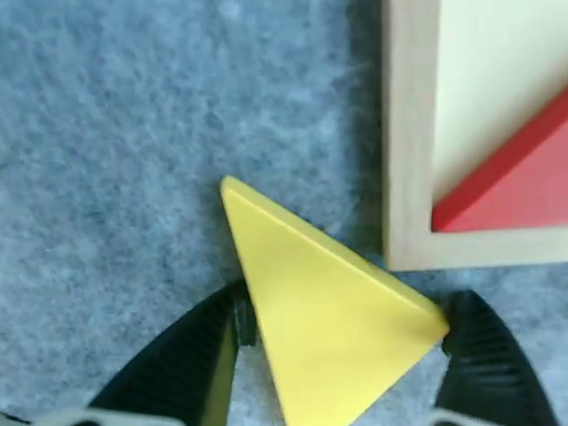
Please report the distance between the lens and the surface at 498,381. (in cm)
8.3 cm
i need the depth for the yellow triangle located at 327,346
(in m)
0.109 m
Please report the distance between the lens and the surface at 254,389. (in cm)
13.1 cm
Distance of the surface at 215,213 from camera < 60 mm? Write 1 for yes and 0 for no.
0
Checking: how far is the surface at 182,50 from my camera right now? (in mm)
88 mm
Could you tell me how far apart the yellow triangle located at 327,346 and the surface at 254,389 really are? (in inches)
1.4 in
